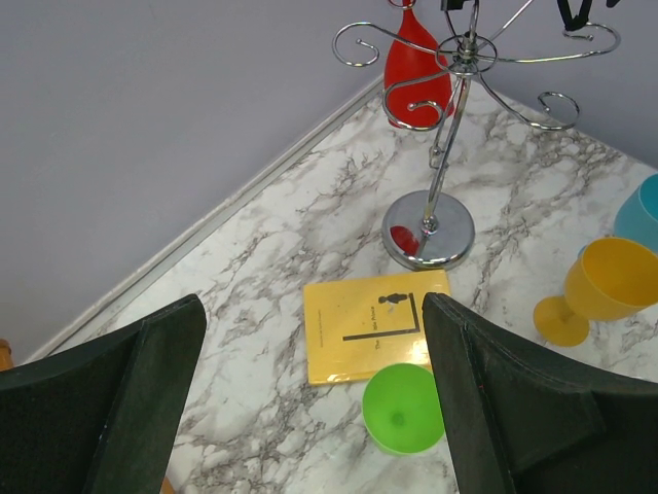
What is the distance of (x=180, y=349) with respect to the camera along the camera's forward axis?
0.408 feet

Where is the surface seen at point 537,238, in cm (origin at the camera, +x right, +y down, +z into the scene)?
(32.4, -2.3, 63.5)

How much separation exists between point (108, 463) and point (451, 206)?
2.061ft

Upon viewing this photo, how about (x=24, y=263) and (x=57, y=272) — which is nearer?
(x=24, y=263)

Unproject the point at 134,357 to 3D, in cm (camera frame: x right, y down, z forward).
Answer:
(-4.8, 2.5, 9.6)

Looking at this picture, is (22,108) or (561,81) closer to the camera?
(22,108)

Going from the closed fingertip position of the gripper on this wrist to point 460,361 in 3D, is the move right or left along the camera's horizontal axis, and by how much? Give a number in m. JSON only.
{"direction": "right", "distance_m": 0.042}

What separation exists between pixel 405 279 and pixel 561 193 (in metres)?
0.32

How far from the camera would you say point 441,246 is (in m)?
0.62

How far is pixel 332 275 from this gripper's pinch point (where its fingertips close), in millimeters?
485

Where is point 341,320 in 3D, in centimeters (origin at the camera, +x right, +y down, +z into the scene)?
(1.3, 9.8, 58.1)

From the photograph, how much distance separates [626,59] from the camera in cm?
64.3

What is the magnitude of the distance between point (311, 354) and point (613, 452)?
1.720 ft

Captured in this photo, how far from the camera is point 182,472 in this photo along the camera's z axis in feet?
1.69

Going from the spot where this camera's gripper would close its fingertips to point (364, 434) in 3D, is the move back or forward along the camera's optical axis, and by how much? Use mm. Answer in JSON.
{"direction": "forward", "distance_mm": 371}

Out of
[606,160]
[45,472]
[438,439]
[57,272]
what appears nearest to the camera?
[45,472]

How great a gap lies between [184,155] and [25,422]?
1.965 ft

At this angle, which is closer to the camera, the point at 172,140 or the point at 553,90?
the point at 172,140

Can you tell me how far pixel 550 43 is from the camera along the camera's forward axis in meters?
0.71

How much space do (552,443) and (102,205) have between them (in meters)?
0.61

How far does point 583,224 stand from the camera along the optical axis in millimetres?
640

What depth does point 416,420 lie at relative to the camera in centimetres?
40.4

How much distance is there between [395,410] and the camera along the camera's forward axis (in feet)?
1.36

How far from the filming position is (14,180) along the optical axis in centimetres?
45.2

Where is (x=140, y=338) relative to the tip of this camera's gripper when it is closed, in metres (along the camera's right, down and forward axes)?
(-0.041, 0.003, -0.049)

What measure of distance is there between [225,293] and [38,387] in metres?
0.58

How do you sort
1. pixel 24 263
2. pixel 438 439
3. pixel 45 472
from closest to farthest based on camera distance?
1. pixel 45 472
2. pixel 438 439
3. pixel 24 263
